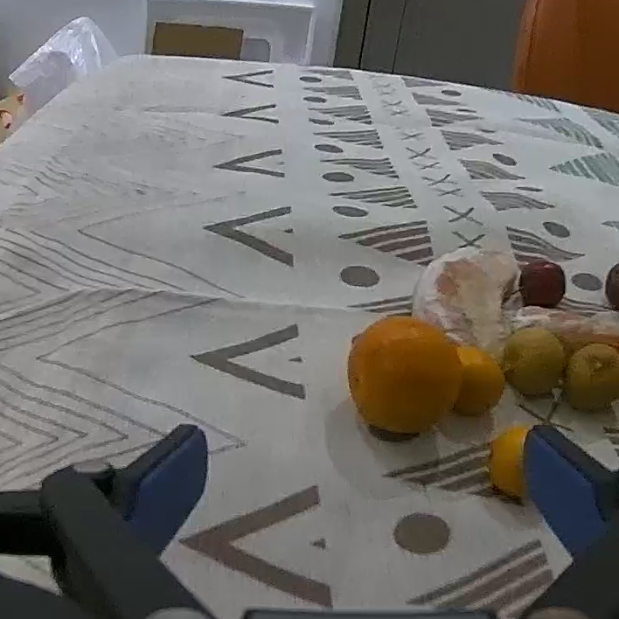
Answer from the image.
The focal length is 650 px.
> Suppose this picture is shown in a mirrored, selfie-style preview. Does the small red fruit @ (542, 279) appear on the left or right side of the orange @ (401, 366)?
left
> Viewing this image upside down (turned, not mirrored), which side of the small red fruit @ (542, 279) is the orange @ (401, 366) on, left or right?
right
